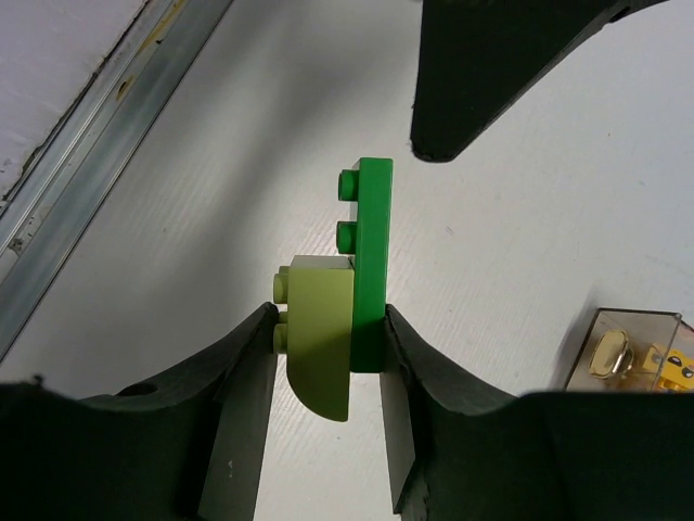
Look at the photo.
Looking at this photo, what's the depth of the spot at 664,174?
36.9cm
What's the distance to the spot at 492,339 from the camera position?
31.8cm
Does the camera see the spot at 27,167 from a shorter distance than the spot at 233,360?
nope
